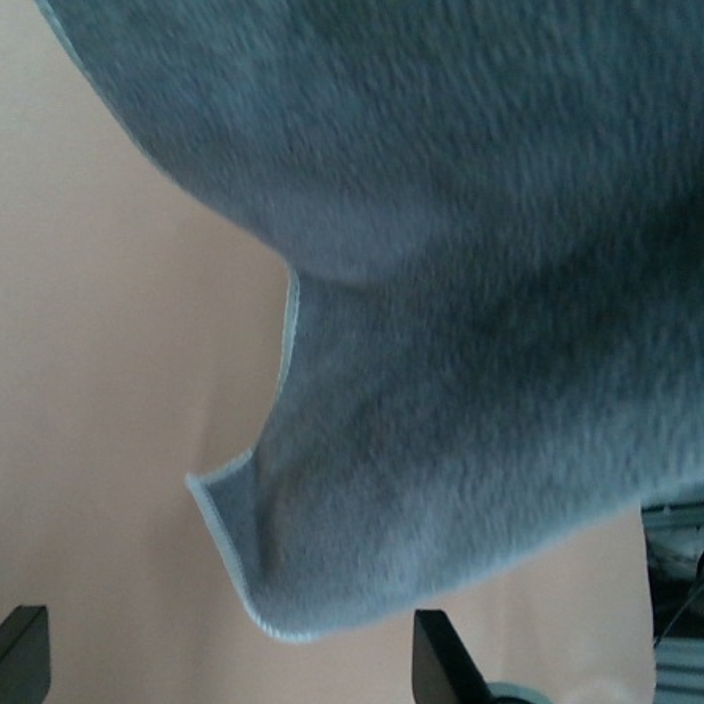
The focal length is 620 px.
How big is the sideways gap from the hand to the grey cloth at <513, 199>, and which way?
2.4 in to the right, more or less.
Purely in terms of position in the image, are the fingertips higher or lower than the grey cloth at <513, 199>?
The fingertips are lower in the image.
